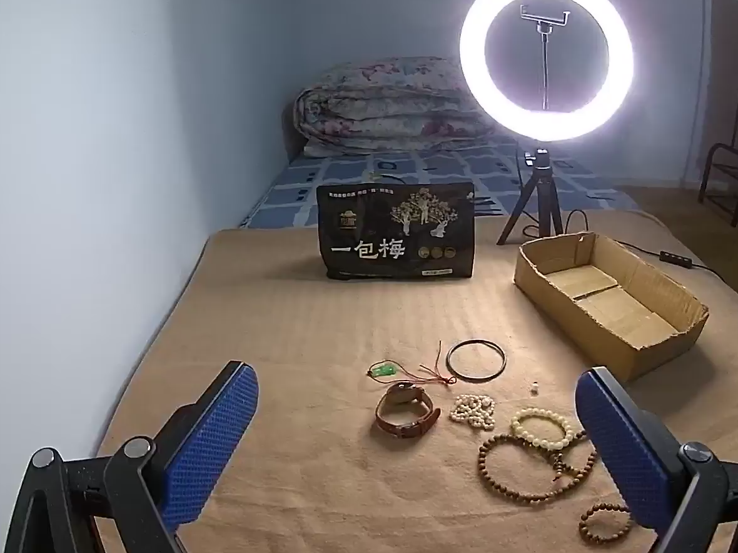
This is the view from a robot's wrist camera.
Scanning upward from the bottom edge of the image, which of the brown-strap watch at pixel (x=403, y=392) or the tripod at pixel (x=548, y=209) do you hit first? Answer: the brown-strap watch
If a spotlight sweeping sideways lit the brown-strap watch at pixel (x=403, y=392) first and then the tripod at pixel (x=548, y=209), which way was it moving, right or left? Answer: right
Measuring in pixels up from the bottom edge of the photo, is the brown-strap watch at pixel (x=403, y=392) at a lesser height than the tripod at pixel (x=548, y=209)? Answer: yes
